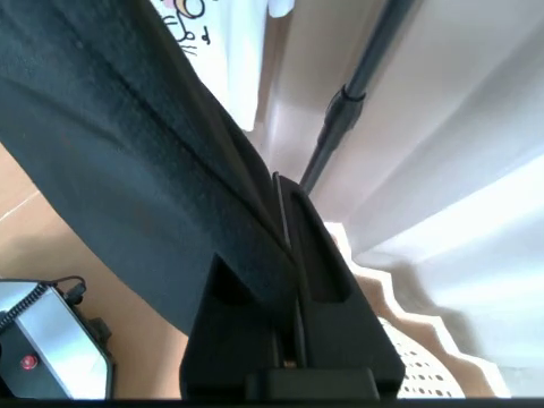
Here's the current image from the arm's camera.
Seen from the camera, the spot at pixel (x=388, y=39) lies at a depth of 30.0 centimetres.
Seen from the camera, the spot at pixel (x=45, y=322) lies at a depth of 75.1 centimetres.
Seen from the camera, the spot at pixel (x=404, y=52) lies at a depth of 52.0 centimetres.
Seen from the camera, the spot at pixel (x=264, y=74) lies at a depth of 76.4 centimetres.
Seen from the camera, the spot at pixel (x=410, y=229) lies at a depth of 81.5 centimetres.
